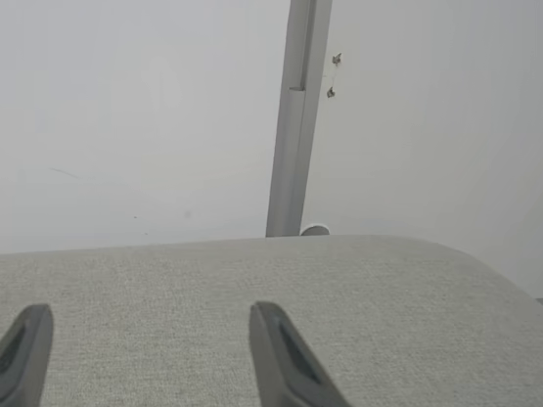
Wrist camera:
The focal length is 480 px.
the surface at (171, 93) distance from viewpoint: 53.3 centimeters.
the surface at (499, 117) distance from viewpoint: 78.3 centimeters.
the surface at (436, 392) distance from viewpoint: 28.7 centimeters.
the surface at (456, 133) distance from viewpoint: 77.3 centimeters.
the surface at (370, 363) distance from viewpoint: 29.9 centimeters.
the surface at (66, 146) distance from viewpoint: 51.5 centimeters.
